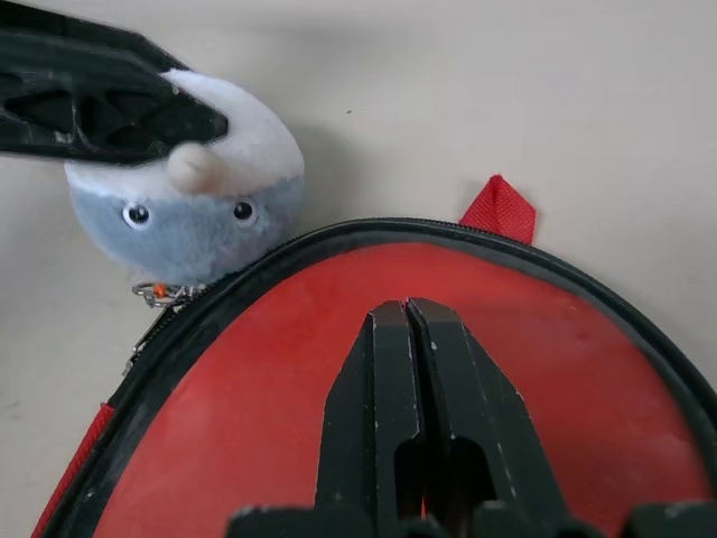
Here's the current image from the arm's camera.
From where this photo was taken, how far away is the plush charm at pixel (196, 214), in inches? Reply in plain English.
The camera sees the plush charm at pixel (196, 214) at a depth of 5.0 inches.
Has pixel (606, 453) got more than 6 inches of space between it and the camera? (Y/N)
N
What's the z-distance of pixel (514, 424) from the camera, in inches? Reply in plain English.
In camera coordinates, pixel (514, 424) has a depth of 2.4 inches.
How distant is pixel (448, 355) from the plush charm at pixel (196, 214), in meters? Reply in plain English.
distance from the plush charm at pixel (196, 214) to pixel (448, 355) is roughly 0.087 meters
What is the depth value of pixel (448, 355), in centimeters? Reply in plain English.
From where the picture was taken, pixel (448, 355) is about 7.2 centimeters away.
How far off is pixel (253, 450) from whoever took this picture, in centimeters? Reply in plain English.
The z-distance from the camera to pixel (253, 450) is 12.4 centimeters.
